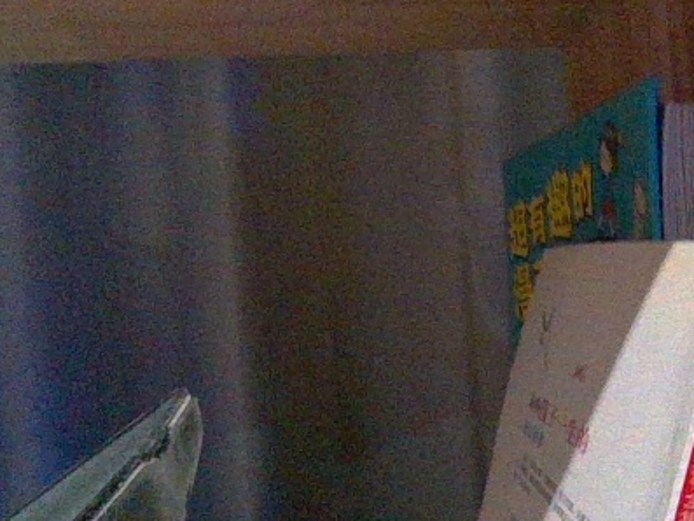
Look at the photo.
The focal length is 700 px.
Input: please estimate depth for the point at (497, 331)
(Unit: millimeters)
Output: Roughly 523 millimeters.
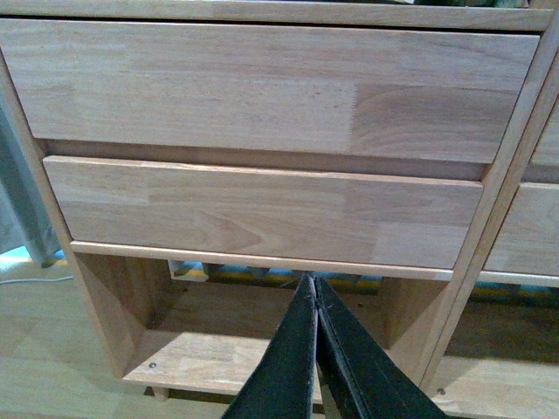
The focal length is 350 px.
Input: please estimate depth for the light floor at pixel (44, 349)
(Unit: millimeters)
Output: Roughly 851 millimeters.
